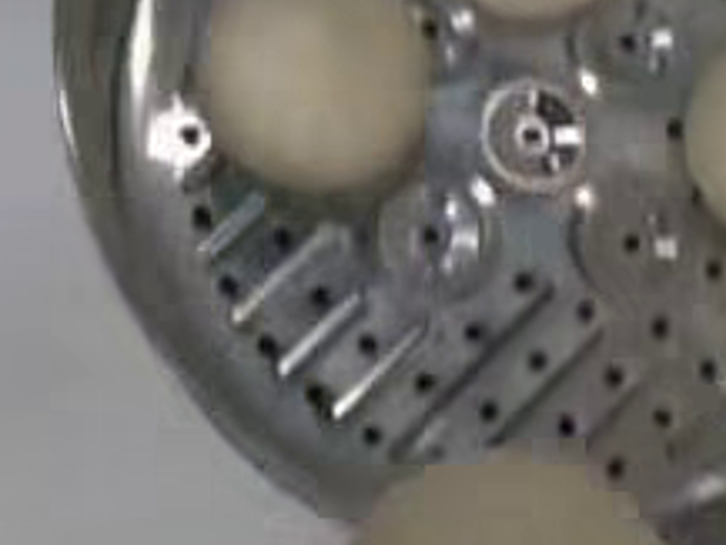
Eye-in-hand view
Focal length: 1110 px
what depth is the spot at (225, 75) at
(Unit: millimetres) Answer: The spot at (225, 75) sits 359 millimetres from the camera.
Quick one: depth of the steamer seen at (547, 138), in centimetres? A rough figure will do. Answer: The estimated depth of the steamer seen at (547, 138) from the camera is 39 centimetres.
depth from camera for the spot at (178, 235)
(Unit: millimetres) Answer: In this image, the depth of the spot at (178, 235) is roughly 380 millimetres.
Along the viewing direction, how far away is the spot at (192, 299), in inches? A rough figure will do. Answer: The range from the camera to the spot at (192, 299) is 15 inches.
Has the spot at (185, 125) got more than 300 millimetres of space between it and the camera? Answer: Yes
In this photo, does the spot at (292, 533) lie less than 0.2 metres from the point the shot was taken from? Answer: No
